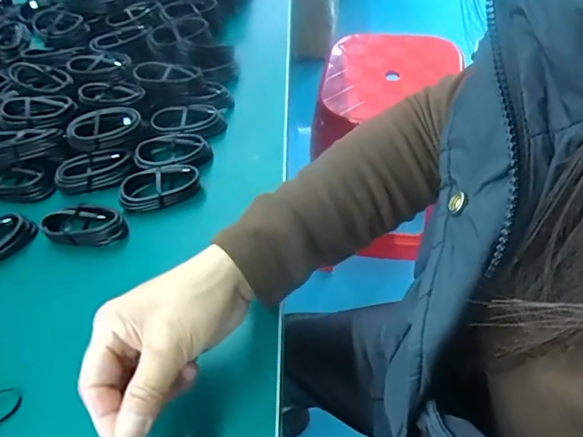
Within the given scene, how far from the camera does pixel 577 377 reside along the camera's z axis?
0.176 meters

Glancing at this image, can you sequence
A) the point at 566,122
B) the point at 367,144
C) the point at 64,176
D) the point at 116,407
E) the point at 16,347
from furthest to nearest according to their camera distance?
the point at 64,176 > the point at 16,347 > the point at 367,144 > the point at 116,407 > the point at 566,122

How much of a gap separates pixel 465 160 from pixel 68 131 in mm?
418

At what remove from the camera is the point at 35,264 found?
0.451m

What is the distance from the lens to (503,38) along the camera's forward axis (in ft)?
0.658

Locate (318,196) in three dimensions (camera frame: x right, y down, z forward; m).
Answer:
(0.020, -0.016, 0.346)

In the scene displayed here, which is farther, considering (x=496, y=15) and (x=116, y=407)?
(x=116, y=407)

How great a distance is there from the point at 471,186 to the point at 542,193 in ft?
0.101

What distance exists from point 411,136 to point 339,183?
70 mm

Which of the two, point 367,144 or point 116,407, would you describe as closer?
point 116,407

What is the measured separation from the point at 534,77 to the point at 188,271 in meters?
0.221

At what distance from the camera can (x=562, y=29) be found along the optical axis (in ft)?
0.576

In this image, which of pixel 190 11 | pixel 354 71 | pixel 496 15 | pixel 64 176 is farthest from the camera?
pixel 354 71

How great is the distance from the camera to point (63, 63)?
55.7 centimetres

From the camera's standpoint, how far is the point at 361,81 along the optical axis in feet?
3.097

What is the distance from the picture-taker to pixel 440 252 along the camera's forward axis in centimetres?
21.5

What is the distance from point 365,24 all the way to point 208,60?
1417 mm

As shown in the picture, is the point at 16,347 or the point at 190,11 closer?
the point at 16,347

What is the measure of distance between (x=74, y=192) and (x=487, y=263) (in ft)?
1.365

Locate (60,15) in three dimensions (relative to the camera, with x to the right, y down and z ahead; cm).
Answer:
(-27.7, -24.5, 59.7)

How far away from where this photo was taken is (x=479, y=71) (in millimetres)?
218

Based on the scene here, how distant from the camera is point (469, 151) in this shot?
0.215m

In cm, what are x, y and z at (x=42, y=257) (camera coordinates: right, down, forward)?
(-22.3, 3.4, 45.4)
